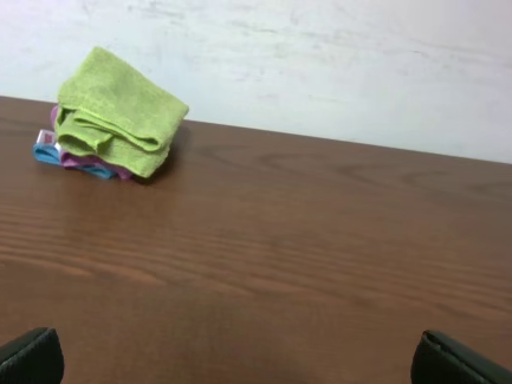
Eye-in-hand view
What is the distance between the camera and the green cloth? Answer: 40.6 cm.
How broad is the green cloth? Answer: 13.0 cm.
